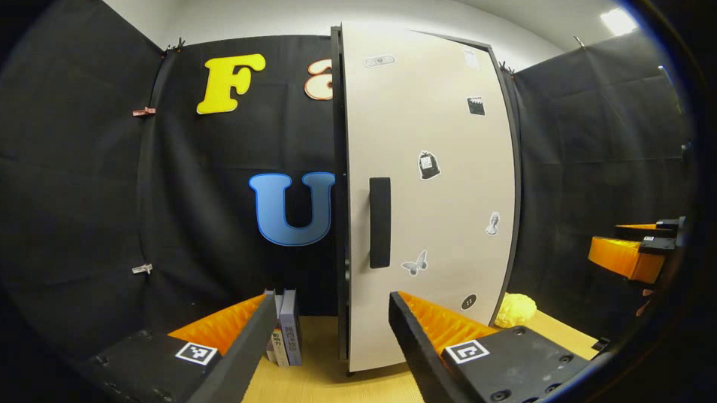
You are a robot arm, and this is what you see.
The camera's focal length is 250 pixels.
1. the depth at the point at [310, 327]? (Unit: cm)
About 74.0cm.
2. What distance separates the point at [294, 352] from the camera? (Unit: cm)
About 50.5cm.
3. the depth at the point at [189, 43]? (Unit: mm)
About 702mm.
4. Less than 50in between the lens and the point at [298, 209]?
Yep.
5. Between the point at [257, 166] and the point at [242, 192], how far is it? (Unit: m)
About 0.120m.
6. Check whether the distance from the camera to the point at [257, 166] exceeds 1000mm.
Nope.
